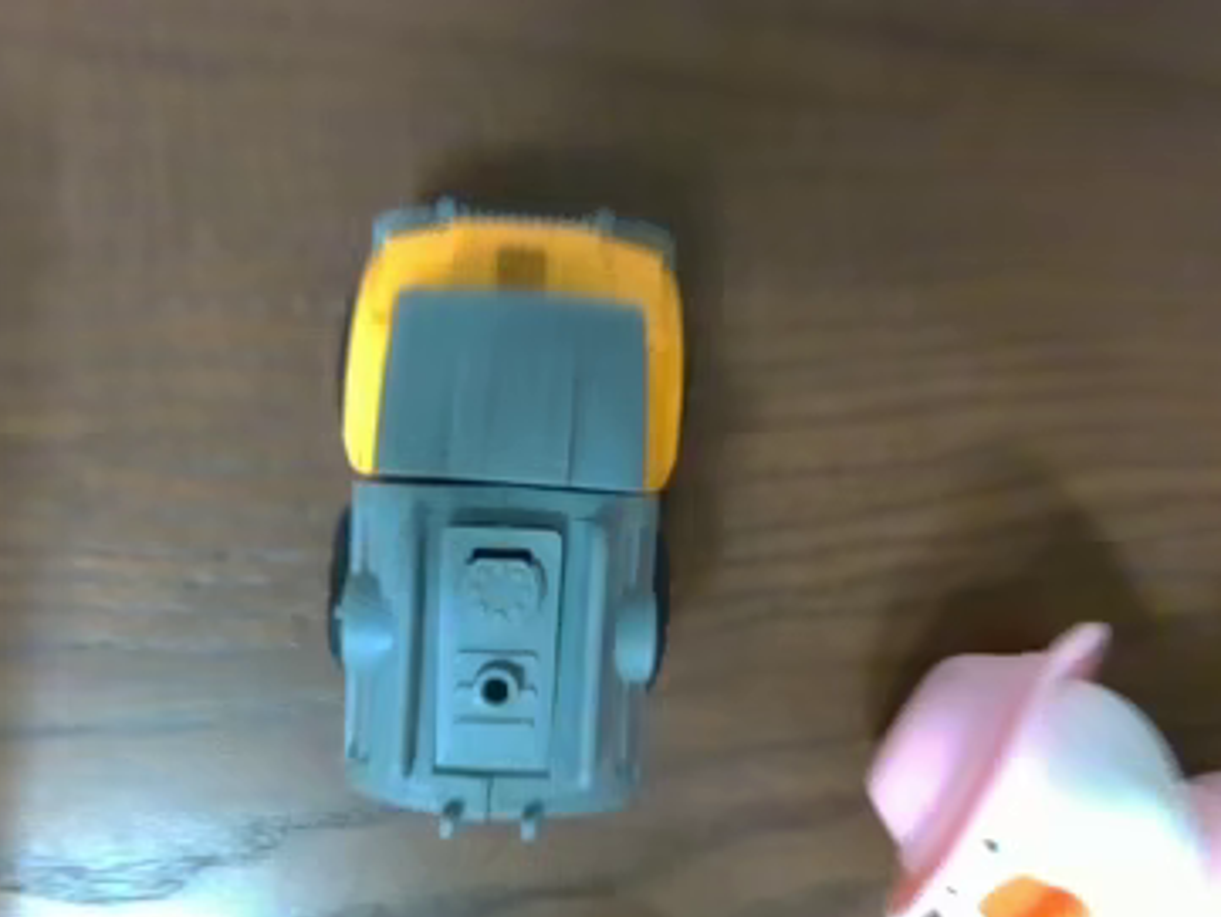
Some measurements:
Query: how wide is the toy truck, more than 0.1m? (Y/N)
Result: N
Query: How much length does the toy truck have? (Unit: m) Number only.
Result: 0.099
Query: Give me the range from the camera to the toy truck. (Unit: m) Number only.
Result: 0.163
